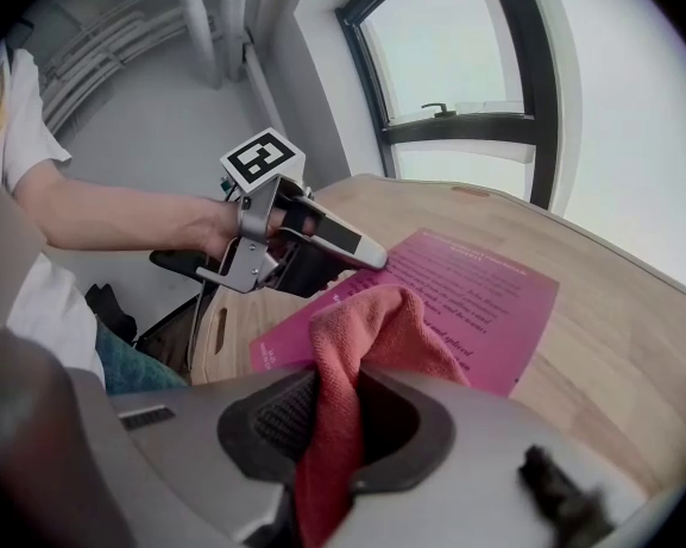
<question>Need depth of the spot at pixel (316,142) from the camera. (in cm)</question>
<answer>117.6 centimetres</answer>
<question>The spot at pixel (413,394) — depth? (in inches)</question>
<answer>2.5 inches</answer>
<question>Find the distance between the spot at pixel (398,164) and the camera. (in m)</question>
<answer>1.088 metres</answer>
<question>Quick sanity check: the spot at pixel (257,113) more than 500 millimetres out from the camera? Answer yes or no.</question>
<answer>Yes</answer>
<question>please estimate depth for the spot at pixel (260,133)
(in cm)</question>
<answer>14.8 centimetres</answer>
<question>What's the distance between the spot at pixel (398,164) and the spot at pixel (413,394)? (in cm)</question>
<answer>134.5 centimetres</answer>
